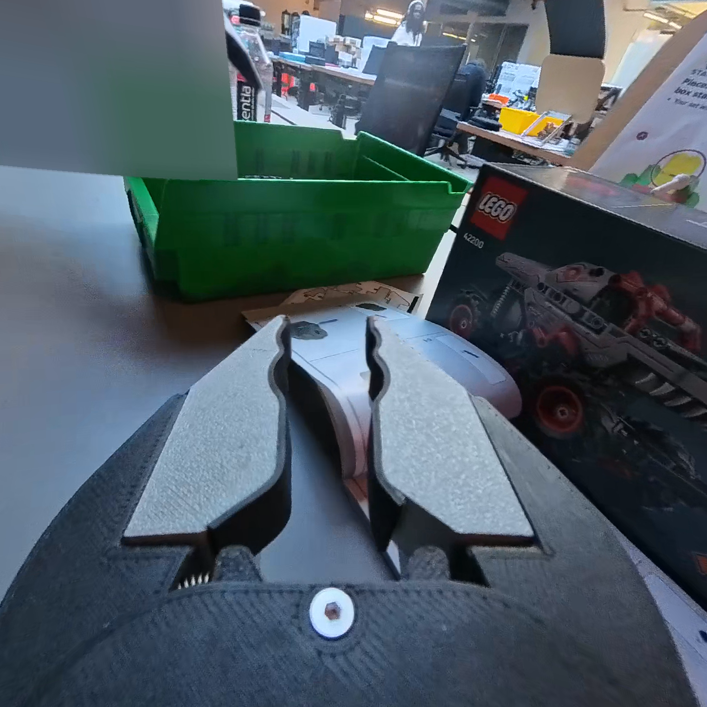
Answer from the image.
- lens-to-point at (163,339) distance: 26.4 centimeters.
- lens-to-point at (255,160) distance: 44.2 centimeters.
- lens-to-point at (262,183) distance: 26.2 centimeters.
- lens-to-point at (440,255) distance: 48.5 centimeters.
